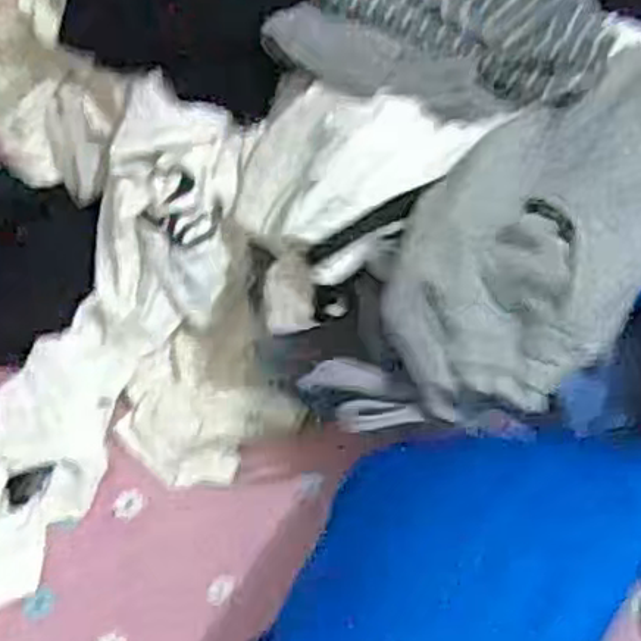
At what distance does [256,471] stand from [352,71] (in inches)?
11.35

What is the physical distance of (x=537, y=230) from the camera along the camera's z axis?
21.46 inches

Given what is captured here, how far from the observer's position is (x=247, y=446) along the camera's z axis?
2.289 feet

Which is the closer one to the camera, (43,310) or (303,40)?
(303,40)

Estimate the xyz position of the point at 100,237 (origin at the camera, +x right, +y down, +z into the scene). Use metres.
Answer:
(-0.169, -0.061, 0.756)

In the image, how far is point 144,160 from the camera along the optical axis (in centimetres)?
72.6

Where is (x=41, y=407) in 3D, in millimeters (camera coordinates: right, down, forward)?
(-208, 68, 713)

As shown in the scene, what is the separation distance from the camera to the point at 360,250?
572 mm

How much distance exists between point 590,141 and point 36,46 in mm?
440

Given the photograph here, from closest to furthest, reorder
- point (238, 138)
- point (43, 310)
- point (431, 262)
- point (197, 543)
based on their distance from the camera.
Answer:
point (431, 262), point (197, 543), point (238, 138), point (43, 310)

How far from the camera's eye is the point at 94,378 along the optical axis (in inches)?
28.92

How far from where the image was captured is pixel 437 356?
507 millimetres

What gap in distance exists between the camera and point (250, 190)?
0.705 m

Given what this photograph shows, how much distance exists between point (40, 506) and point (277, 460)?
16.8 centimetres

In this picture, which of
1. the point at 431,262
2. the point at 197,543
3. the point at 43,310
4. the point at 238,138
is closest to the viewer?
the point at 431,262

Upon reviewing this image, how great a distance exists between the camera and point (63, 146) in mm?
781

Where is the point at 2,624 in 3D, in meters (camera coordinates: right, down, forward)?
(-0.207, 0.197, 0.597)

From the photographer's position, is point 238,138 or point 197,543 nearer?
point 197,543

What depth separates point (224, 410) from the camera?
72.0 centimetres

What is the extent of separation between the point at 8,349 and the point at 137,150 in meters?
0.209

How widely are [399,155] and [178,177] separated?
177mm

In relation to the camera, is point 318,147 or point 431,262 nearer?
point 431,262

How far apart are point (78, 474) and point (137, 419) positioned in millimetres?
63
